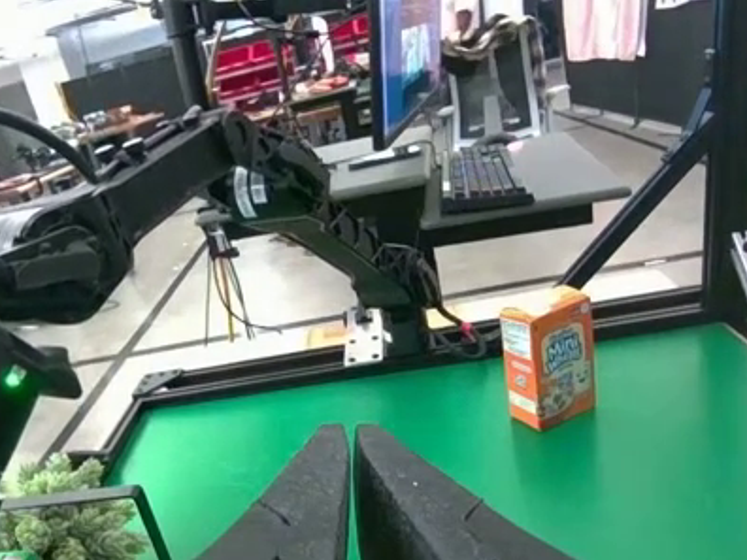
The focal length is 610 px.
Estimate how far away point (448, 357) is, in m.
0.761
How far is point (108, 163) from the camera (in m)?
0.357
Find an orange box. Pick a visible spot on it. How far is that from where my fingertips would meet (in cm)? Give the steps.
Where the fingertips would meet: at (350, 450), depth ~ 11.0 cm
Orange box: at (546, 325), depth ~ 55.7 cm
Ahead = object depth - fingertip depth = 55.7 - 11.0 = 44.7 cm
Right of the fingertips ~ 22.0 cm
Down from the fingertips ~ -3.6 cm
Straight-line distance = sqrt(ahead**2 + right**2 + down**2) = sqrt(44.7**2 + 22.0**2 + (-3.6)**2) = 50.0 cm
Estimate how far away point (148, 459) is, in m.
0.720
